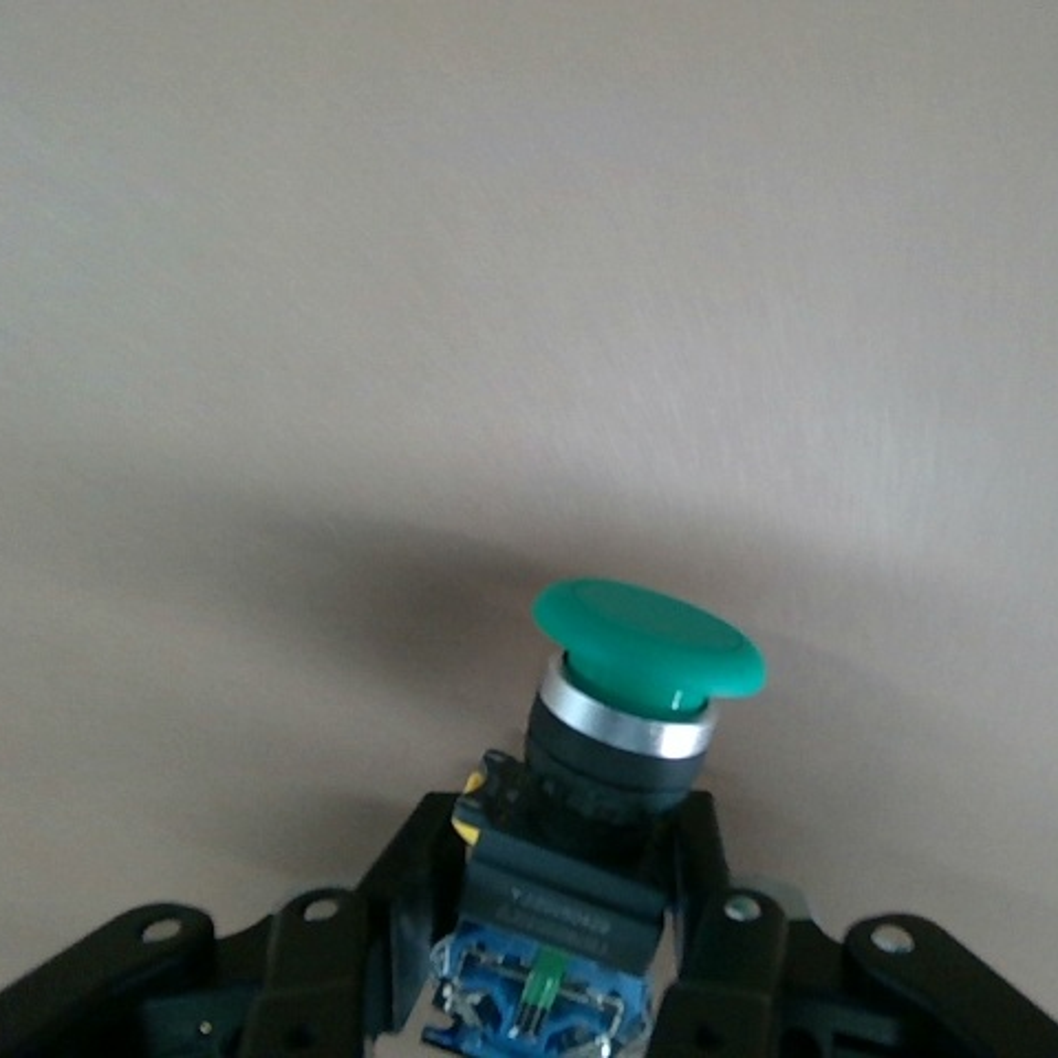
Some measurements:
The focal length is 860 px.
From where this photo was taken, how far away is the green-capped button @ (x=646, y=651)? about 13.7 centimetres
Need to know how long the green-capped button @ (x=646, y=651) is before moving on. about 3.9 centimetres
